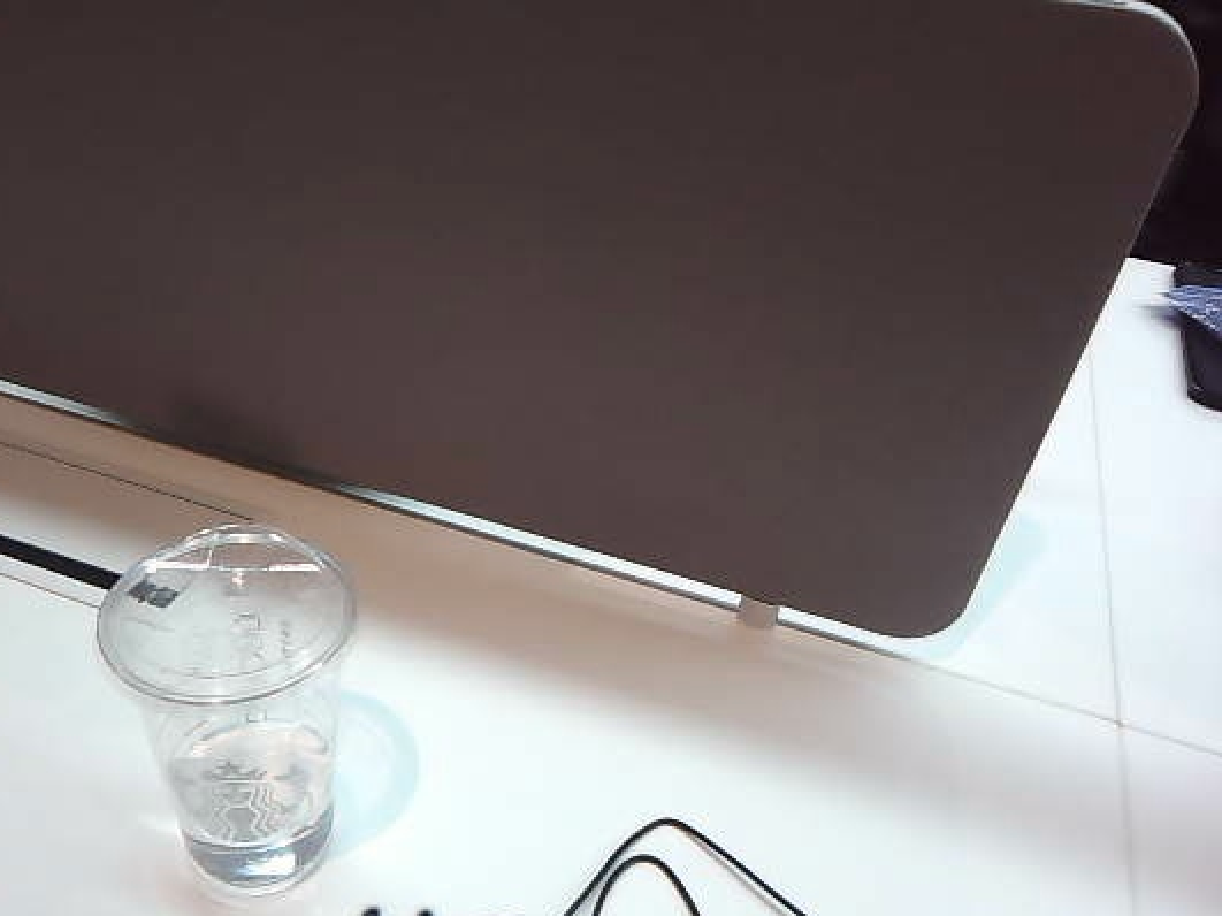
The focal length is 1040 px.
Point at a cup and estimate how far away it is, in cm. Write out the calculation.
Pixel: (224, 631)
Endpoints: (153, 748), (338, 667)
Size in pixels = sqrt((338 - 153)**2 + (748 - 667)**2) = 202 px
True size ~ 7.7 cm
Depth = focal length * true size / size in pixels = 1040 * 7.7 / 202 = 39.6 cm
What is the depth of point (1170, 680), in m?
0.604
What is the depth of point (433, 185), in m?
0.514
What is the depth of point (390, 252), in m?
0.548
